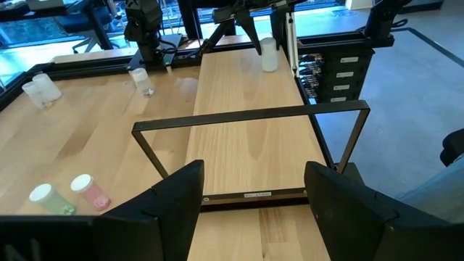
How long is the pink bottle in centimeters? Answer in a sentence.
Lengthwise, the pink bottle comes in at around 6.4 cm.

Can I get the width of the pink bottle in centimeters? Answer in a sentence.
The pink bottle has a width of 2.5 cm.

